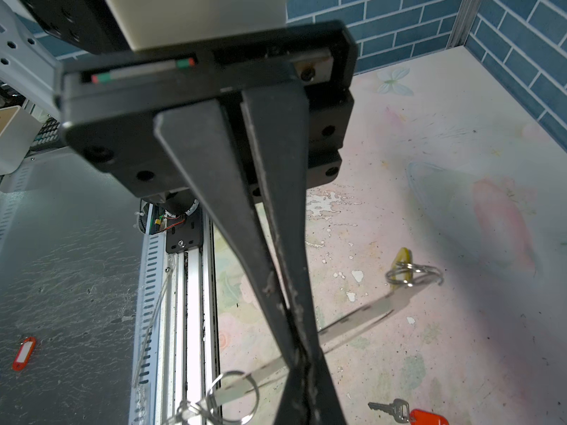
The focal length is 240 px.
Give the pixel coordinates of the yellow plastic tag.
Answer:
(402, 258)

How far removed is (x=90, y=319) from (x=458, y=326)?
0.617m

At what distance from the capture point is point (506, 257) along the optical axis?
1.176 feet

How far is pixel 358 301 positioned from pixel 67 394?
19.05 inches

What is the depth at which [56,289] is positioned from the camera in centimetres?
50.0

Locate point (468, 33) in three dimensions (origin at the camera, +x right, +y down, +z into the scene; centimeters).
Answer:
(49.8, -45.0, 61.9)

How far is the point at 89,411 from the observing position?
38.4cm

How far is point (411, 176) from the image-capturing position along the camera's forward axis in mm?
461

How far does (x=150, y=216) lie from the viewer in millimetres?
534

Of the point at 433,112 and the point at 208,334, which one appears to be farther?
the point at 433,112

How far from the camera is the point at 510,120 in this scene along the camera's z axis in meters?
0.478

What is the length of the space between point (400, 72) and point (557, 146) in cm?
36.6

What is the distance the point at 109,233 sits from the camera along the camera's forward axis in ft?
1.769

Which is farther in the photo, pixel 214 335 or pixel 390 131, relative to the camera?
pixel 390 131

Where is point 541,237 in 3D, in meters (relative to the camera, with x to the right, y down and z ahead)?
(0.432, 0.039, 0.361)

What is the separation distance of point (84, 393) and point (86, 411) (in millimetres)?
25

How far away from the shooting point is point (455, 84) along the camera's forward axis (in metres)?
0.555

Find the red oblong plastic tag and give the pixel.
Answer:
(427, 417)

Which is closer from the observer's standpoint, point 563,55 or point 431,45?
point 563,55
